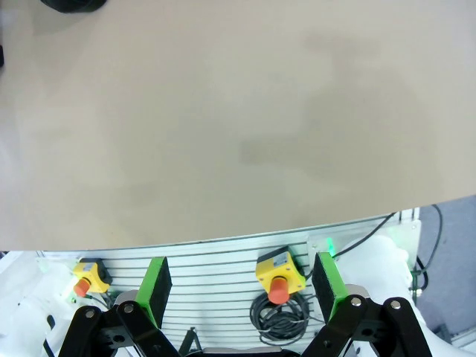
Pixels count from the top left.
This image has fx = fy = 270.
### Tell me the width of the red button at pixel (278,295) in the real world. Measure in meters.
Around 0.033m across.

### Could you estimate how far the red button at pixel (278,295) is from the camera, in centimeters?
It's roughly 44.8cm from the lens.

